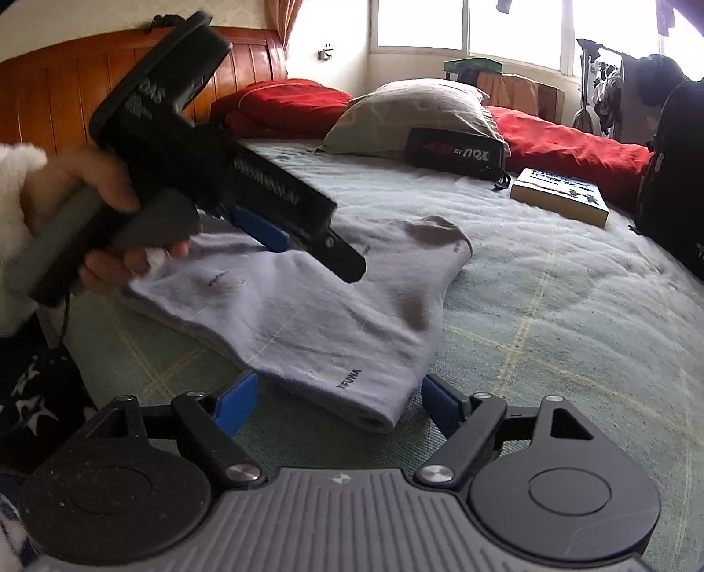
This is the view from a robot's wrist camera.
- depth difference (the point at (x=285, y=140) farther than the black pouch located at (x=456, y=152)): 30 cm
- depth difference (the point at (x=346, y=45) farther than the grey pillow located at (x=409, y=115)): 125 cm
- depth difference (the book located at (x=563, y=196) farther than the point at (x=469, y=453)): 38 cm
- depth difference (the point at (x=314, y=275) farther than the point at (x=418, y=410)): 8 cm
